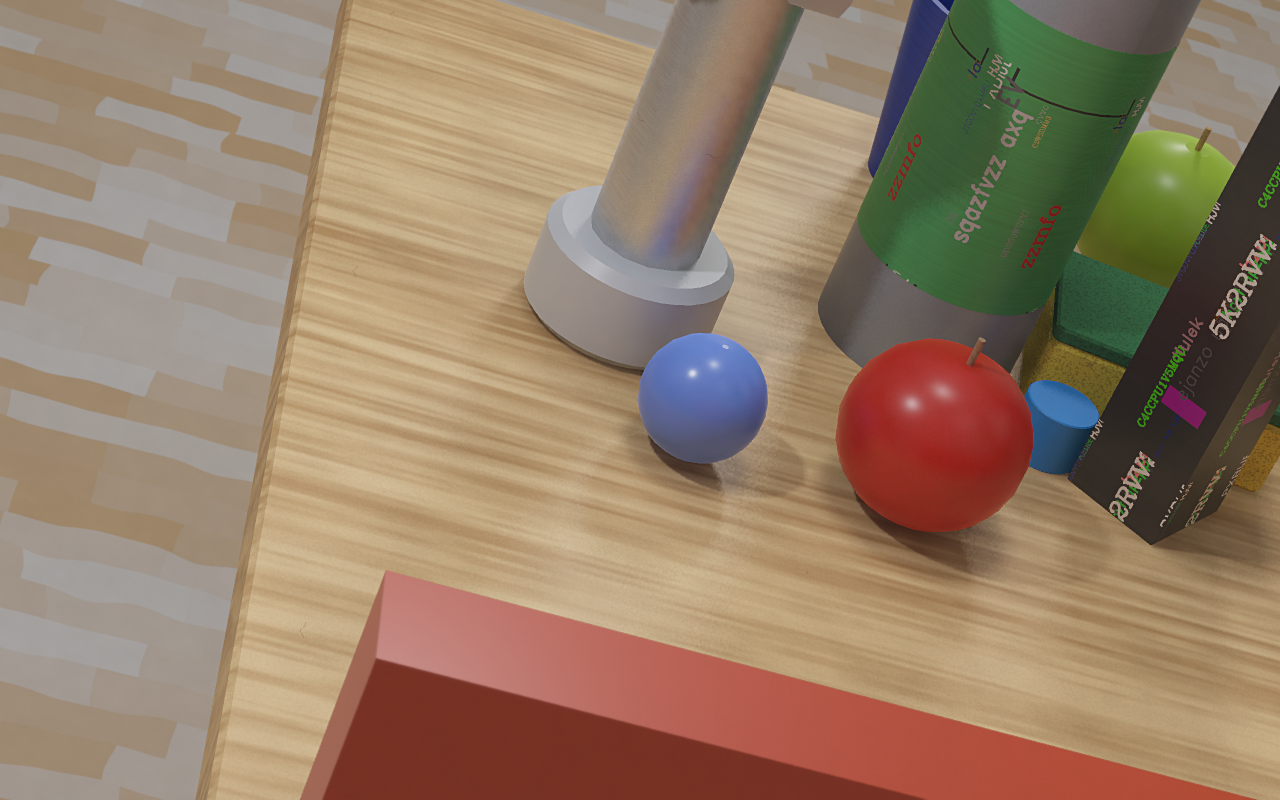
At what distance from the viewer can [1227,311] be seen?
926 mm

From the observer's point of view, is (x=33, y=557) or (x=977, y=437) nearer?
(x=977, y=437)

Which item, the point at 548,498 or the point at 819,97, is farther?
the point at 819,97

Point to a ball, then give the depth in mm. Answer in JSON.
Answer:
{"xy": [702, 398], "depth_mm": 885}

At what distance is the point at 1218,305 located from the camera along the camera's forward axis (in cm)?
92.8

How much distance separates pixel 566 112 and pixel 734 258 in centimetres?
9.9

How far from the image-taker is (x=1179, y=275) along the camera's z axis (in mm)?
935

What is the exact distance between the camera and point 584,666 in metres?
0.405

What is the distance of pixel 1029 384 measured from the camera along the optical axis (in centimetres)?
101.2

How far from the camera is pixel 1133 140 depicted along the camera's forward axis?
109.3cm

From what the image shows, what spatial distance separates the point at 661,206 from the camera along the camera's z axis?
921 millimetres

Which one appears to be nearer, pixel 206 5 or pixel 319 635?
pixel 319 635

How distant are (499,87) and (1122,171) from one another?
24.6 centimetres

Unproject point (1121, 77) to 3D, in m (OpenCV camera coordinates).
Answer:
(0.162, -0.108, 0.926)

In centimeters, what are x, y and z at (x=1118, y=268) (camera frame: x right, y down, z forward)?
(18.8, -5.2, 108.6)

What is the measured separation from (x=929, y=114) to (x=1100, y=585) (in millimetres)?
173

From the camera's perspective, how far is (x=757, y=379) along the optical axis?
2.938 feet

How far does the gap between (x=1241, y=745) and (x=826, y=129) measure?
0.356 meters
